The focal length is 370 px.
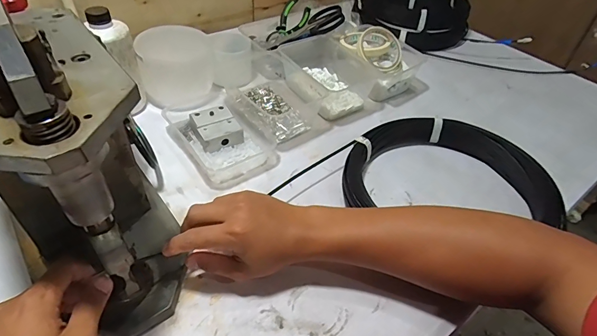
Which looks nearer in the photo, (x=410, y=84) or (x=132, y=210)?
(x=132, y=210)

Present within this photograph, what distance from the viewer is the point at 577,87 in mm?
762

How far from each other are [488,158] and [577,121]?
0.898 ft

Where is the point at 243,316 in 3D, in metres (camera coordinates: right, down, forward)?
(-0.057, 0.155, 0.388)

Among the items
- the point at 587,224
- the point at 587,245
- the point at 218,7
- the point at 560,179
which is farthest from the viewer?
the point at 587,224

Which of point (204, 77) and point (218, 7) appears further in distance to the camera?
point (218, 7)

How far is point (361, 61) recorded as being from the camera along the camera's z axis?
667 millimetres

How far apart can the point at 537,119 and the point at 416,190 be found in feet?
1.113

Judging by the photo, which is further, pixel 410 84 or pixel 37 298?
pixel 410 84

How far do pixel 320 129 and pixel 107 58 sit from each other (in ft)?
1.210

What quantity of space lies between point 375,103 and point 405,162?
16.4 cm

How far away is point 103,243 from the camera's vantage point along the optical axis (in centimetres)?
31.8

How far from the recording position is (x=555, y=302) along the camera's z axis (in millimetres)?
312

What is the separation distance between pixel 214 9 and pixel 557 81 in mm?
816

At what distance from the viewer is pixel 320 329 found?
38.0 cm

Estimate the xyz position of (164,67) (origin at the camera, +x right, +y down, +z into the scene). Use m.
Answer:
(-0.231, -0.174, 0.632)

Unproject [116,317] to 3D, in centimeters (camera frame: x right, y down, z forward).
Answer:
(-17.5, 14.4, 36.0)

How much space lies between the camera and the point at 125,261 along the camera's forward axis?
335 millimetres

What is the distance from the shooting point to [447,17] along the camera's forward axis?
2.956 ft

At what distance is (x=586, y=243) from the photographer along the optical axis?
328mm

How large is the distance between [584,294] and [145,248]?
42.5 cm

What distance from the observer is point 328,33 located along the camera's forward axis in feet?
2.425

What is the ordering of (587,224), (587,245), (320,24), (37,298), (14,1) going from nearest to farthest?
(37,298), (587,245), (14,1), (320,24), (587,224)
